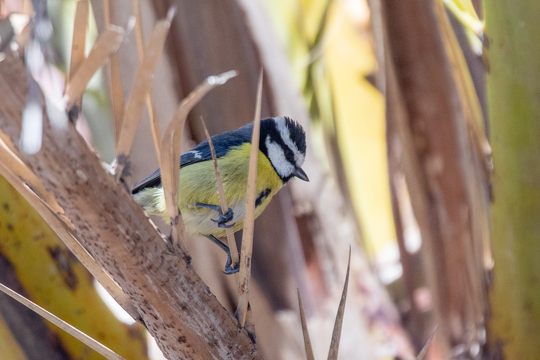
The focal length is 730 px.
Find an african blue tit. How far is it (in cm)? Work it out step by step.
Location: (232, 178)
Edges: (151, 213), (304, 136)
Size in pixels = √((304 - 151)² + (213 - 136)²) = 171 px
Physical size ≈ 8.0 cm
Distance from the camera = focal length · physical size / size in pixels = 730 · 8.0 / 171 = 34.2 cm
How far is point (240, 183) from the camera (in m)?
0.330
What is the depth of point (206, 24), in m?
0.382
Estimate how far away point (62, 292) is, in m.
0.290
